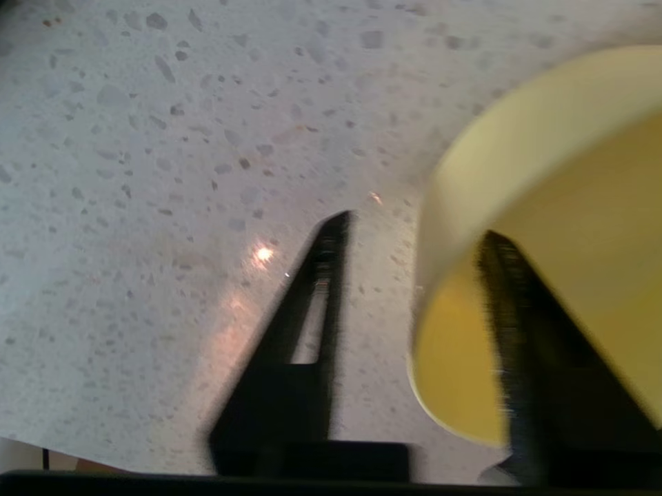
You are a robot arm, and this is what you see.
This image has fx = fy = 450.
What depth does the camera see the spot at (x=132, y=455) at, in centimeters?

It's about 21.3 cm away.

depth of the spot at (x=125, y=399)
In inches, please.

About 7.3 in.

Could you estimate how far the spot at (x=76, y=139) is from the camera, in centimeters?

Roughly 11.7 cm.

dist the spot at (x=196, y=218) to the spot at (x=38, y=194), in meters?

Best guess: 0.040 m.

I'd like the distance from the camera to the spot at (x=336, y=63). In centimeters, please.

Roughly 11.1 cm from the viewpoint.

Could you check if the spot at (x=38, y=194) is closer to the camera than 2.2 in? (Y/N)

N

